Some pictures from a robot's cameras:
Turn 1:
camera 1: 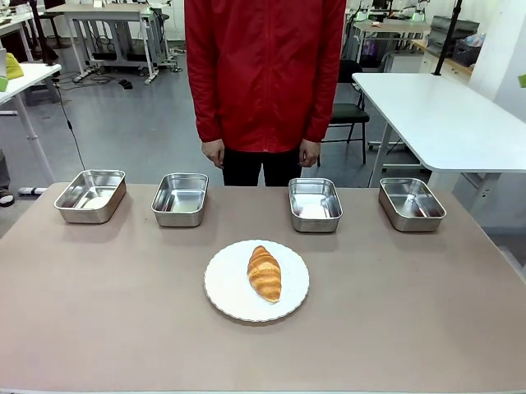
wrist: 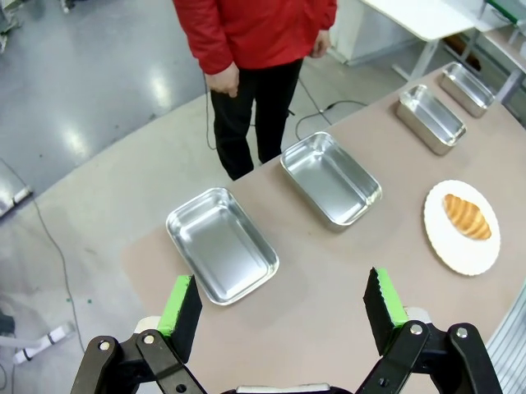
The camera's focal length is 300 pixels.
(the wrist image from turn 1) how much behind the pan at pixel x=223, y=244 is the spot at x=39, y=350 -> 569 mm
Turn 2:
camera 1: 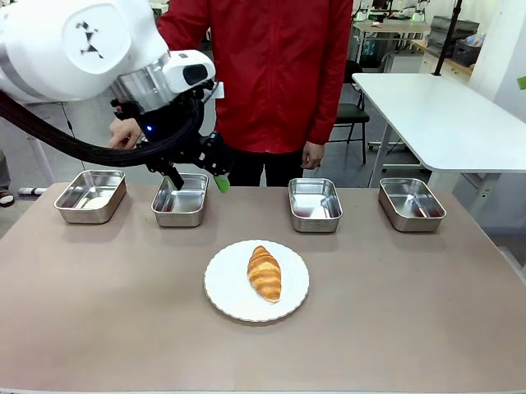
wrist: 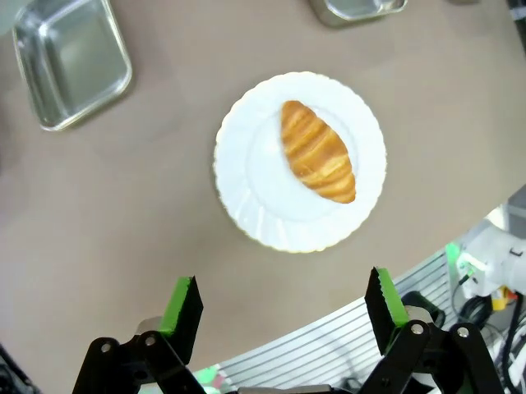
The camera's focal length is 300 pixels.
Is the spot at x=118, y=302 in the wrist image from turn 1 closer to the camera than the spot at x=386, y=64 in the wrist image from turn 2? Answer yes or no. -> no
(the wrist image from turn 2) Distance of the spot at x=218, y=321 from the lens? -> 398 mm
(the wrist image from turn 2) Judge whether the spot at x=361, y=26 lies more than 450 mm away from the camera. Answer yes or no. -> no
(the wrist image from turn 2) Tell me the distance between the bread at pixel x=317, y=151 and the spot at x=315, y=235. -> 114 mm
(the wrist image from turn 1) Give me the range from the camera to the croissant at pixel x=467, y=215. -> 526 mm
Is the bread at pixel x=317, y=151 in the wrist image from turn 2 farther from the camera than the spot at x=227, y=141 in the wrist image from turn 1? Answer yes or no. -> no
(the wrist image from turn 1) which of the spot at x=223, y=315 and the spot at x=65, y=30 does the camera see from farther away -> the spot at x=65, y=30
